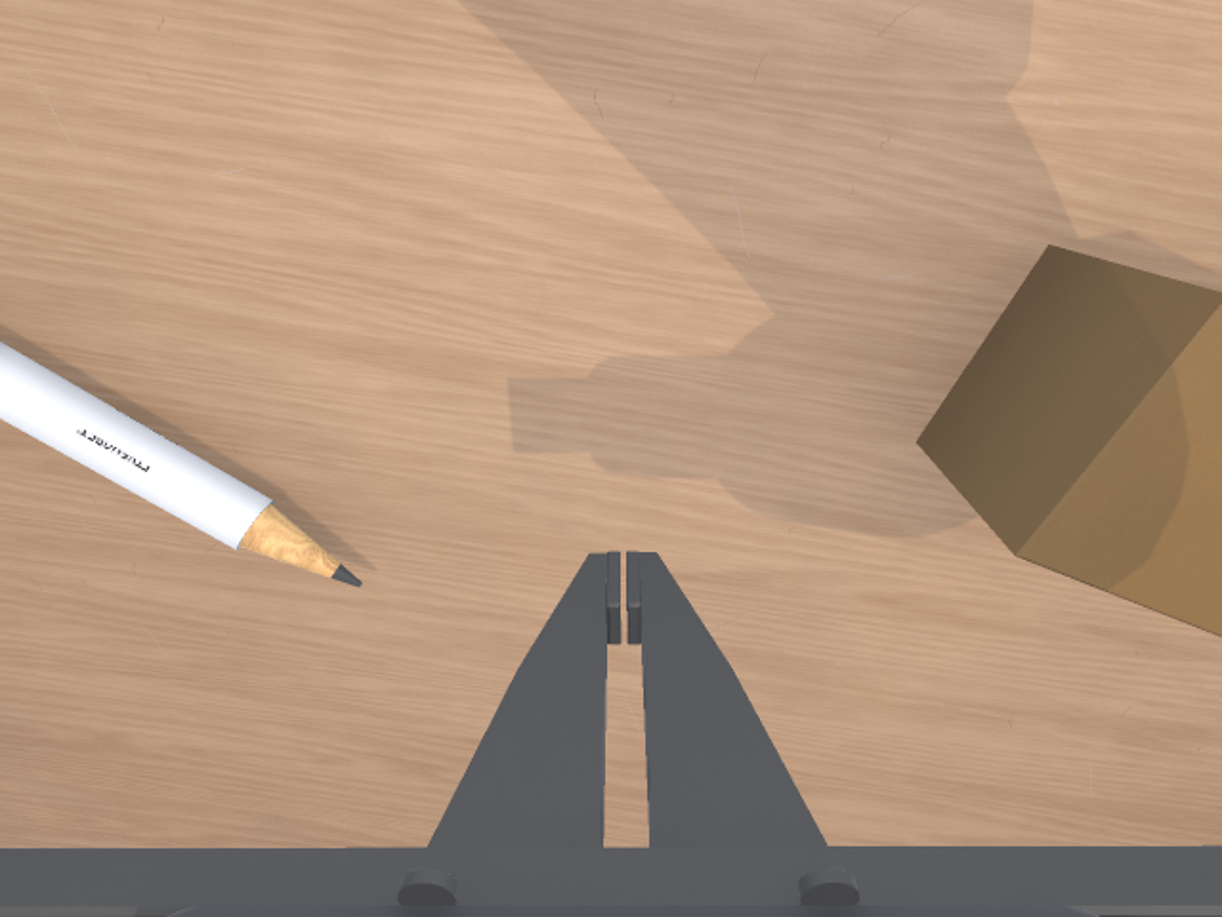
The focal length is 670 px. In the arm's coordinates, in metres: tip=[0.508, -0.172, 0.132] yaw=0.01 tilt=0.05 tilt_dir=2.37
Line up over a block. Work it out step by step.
Block: pixel (1098, 432)
Where the gripper would land: (631, 415)
Gap right in the image: about 0.085 m
Gap up in the image: about 0.018 m (measured parallel to the ground, though from here the point appears below the landing spot)
Image right, in the arm's axes = (cos(yaw), sin(yaw)) = (cos(0.01), sin(0.01)) = (1.000, 0.010)
Image up, in the arm's axes = (-sin(yaw), cos(yaw)) = (-0.010, 1.000)
Move = gap right * image right + gap up * image up = 0.085 * (1.000, 0.010) + 0.018 * (-0.010, 1.000) = (0.085, 0.019) m
Target = tip + move = (0.508, -0.172) + (0.085, 0.019) = (0.593, -0.153) m
Distance to move = sqrt(0.085^2 + 0.019^2) = 0.087 m
Lined up before moving (within 0.02 m)? 0.087 >= 0.02, so no
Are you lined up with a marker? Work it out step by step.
Marker: pixel (153, 467)
Where the gripper would land: (631, 415)
Gap right in the image: about -0.125 m
Gap up in the image: about -0.009 m
Image right, in the arm's axes = (cos(yaw), sin(yaw)) = (cos(0.01), sin(0.01)) = (1.000, 0.010)
Image up, in the arm's axes = (-sin(yaw), cos(yaw)) = (-0.010, 1.000)
Move = gap right * image right + gap up * image up = -0.125 * (1.000, 0.010) + (-0.009) * (-0.010, 1.000) = (-0.125, -0.010) m
Target = tip + move = (0.508, -0.172) + (-0.125, -0.010) = (0.383, -0.182) m
Distance to move = sqrt((-0.125)^2 + (-0.010)^2) = 0.125 m
Lined up (within 0.02 m)? 0.125 >= 0.02, so no
